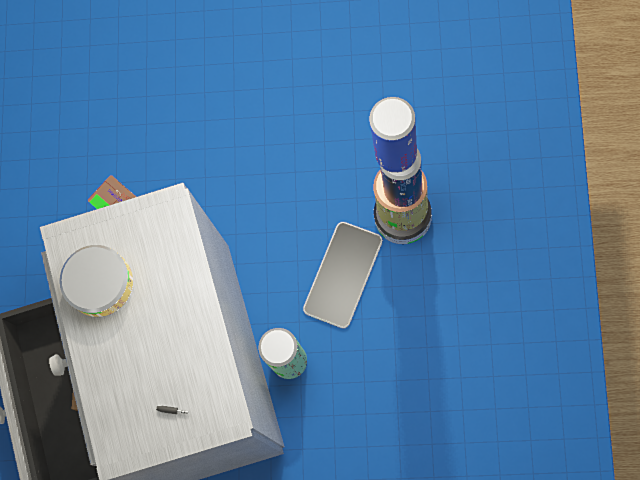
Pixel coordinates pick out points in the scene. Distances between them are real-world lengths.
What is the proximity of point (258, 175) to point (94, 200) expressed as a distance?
0.841ft

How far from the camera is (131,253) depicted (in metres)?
1.476

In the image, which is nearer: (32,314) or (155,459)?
(155,459)

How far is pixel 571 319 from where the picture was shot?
1.704 metres

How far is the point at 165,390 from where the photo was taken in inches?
56.26

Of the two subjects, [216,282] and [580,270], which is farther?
[580,270]

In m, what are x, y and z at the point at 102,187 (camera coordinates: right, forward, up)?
(-0.336, 1.822, 0.081)

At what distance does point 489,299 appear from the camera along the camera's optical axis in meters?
1.722

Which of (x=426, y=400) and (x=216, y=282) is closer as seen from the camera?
(x=216, y=282)

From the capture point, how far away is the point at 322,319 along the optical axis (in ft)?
5.679

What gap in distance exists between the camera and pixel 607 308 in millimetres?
2605

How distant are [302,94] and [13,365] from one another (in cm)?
59.4

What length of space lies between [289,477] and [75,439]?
1.034 feet

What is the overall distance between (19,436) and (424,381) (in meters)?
0.576

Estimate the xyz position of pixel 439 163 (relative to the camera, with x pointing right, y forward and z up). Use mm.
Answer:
(180, 1780, 115)

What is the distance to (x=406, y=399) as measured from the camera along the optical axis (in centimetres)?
169.8

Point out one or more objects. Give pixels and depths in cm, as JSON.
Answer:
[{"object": "phone", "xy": [343, 275], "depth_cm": 174.4}]

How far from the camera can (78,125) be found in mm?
1853
